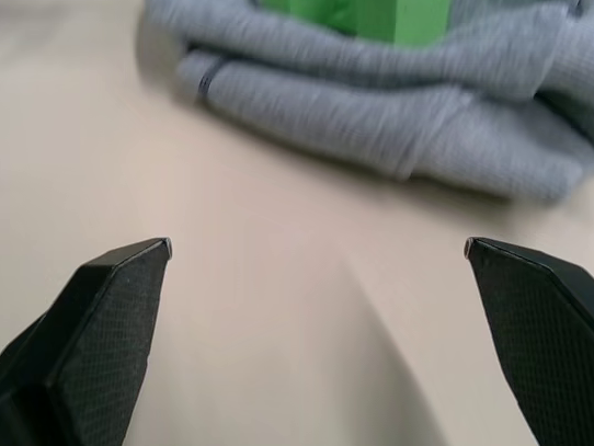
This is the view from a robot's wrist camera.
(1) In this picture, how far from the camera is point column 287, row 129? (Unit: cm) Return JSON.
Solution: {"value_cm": 18.4}
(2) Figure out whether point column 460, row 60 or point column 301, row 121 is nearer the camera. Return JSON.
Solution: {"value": "point column 460, row 60"}
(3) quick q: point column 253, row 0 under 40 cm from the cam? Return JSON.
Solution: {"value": true}
